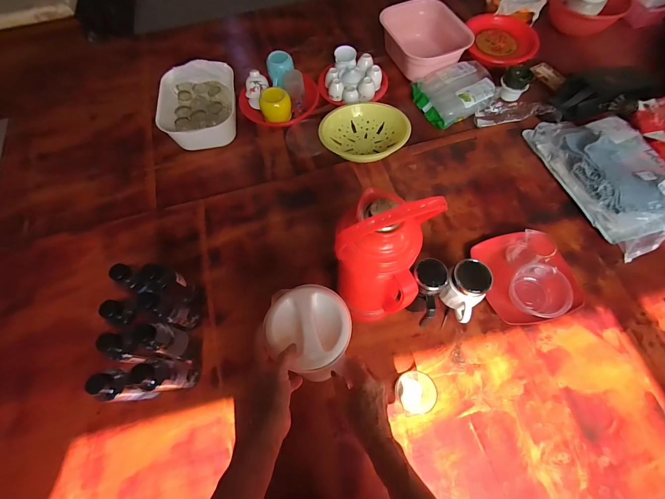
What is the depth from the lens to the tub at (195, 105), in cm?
93.8
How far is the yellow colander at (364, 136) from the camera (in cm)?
89.0
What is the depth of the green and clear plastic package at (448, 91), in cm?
94.4
